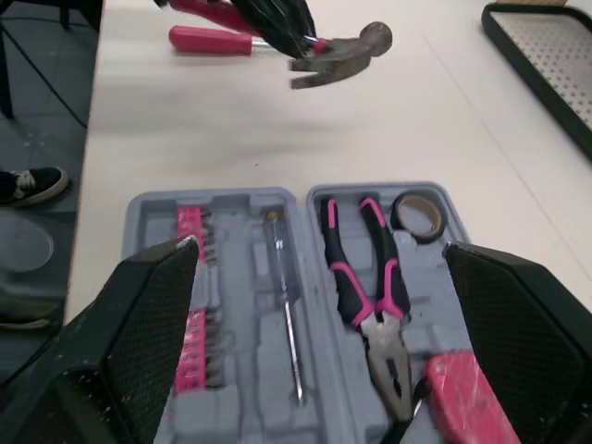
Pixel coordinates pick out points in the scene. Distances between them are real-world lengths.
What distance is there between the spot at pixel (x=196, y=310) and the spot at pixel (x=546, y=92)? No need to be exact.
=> Roughly 44 cm
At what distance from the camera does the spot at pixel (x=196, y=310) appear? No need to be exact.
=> Roughly 21 cm
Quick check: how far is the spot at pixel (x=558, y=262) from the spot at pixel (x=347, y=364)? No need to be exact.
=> Roughly 21 cm
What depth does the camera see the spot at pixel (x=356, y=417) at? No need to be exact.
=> Roughly 19 cm
